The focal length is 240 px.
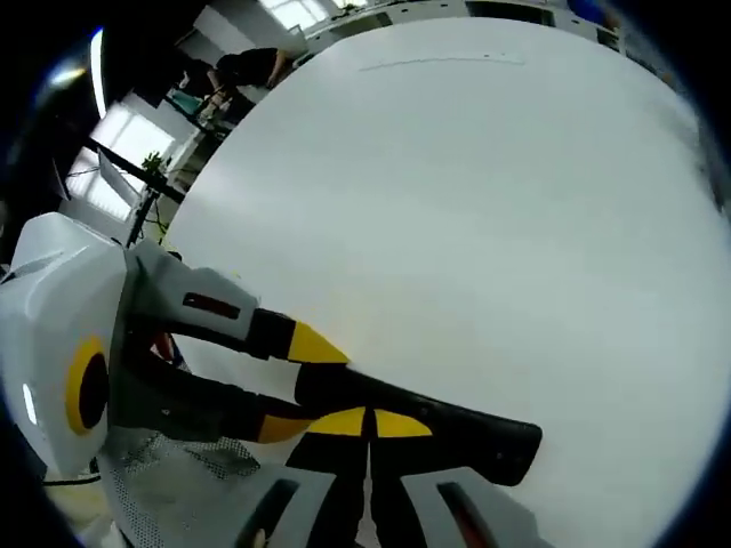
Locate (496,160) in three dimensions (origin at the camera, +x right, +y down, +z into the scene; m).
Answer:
(0.101, -0.103, 0.149)

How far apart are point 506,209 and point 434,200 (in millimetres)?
53

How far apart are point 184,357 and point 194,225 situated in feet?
0.853

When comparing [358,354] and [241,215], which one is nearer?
[358,354]

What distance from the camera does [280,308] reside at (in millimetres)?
192

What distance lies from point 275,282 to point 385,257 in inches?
4.06

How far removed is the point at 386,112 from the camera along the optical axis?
222 mm

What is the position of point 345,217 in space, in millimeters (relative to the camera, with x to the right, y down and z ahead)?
(-18, -61, 192)

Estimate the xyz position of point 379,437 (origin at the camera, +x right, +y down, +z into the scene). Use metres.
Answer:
(0.004, 0.052, 0.074)

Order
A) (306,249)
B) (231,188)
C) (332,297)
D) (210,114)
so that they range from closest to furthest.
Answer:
1. (332,297)
2. (306,249)
3. (231,188)
4. (210,114)

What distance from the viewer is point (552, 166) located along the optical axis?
127 millimetres

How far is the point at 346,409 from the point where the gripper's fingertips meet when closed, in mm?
28

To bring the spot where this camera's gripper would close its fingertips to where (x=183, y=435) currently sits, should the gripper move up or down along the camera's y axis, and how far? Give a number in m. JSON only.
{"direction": "down", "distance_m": 0.018}

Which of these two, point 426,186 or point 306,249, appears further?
point 306,249

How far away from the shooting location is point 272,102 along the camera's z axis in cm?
44.7

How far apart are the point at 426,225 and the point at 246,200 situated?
0.256 metres

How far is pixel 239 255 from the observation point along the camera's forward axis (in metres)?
0.247

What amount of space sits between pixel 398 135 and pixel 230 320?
0.713 feet

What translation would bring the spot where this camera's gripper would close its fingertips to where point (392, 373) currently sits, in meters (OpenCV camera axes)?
(0.004, -0.006, 0.011)

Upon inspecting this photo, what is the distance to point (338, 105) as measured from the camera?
27.5 centimetres

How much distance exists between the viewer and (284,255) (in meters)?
0.210

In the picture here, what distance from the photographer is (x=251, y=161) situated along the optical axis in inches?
12.99

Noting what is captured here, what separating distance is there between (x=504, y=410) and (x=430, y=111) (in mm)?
270

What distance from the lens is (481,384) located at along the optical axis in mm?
115

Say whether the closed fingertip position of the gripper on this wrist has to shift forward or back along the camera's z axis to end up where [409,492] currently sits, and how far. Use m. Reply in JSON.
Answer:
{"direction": "back", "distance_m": 0.084}

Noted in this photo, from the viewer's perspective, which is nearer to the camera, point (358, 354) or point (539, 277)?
point (539, 277)

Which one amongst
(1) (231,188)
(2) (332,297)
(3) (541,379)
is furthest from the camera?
(1) (231,188)
